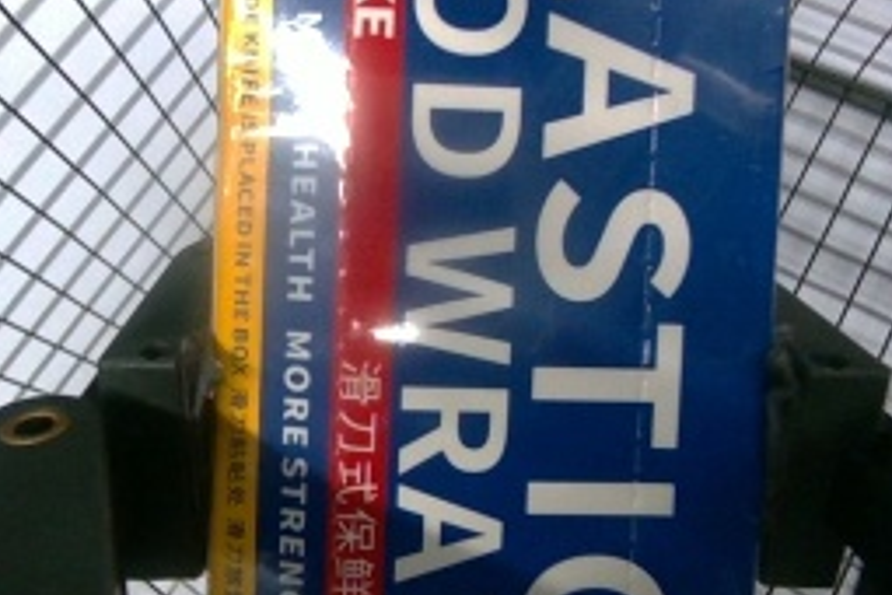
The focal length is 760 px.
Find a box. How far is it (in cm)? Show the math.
Pixel: (498, 141)
Opposite edges: (218, 248), (771, 265)
Apparent size = √((771 − 218)² + (265 − 248)²) = 553 px
Real size ≈ 4.6 cm
Depth = focal length × real size ÷ apparent size = 760 × 4.6 ÷ 553 = 6.3 cm
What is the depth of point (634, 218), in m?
0.063
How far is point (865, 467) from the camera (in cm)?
6.3
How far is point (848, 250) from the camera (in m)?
0.215
